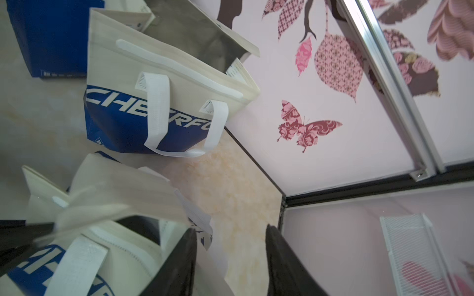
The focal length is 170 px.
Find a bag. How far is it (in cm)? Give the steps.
Pixel: (157, 95)
Opposite edges: (88, 72), (254, 83)
Span in pixels = sqrt((254 - 88)**2 + (83 - 72)**2) = 166 px
Real span ~ 19.8 cm
Depth = focal length * real span / span in pixels = 170 * 19.8 / 166 = 20.3 cm
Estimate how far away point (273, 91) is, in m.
0.487
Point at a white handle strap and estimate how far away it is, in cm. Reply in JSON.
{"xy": [76, 270], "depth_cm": 13.9}
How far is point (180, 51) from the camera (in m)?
0.174
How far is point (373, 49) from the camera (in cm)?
33.3
